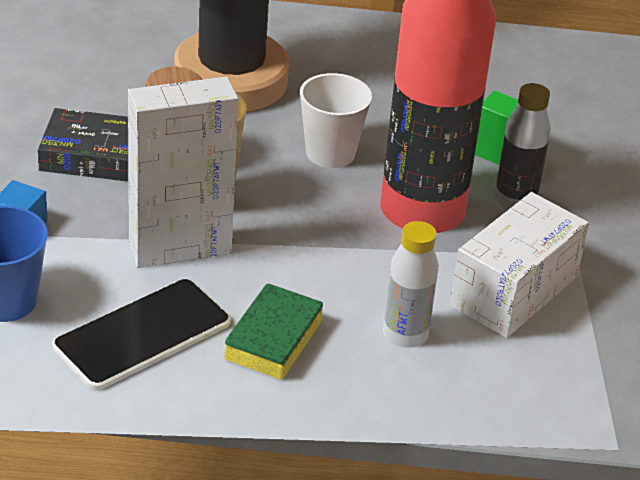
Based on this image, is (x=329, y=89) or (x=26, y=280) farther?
(x=329, y=89)

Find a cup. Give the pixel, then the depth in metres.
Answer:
[333, 117], 1.699 metres

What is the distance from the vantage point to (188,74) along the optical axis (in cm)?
168.6

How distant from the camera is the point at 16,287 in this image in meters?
1.51

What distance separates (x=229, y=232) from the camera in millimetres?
1616

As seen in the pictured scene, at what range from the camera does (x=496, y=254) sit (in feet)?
5.09

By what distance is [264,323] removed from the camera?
5.002 feet

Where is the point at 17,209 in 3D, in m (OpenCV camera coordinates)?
(-0.278, -0.028, 1.540)

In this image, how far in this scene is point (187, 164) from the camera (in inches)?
60.90

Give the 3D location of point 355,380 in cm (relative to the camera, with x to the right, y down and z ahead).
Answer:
(3.2, 12.7, 151.2)

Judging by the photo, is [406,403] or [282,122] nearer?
[406,403]

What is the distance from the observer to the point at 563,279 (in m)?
1.61

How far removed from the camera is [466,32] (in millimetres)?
1533

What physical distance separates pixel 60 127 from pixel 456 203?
41.5 cm

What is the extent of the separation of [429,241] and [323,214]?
0.23 m

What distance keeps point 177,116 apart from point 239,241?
18.8 centimetres

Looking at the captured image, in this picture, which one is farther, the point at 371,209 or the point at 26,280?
the point at 371,209

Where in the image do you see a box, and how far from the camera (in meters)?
[181, 170], 1.549 meters

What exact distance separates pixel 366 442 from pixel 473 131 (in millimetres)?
342
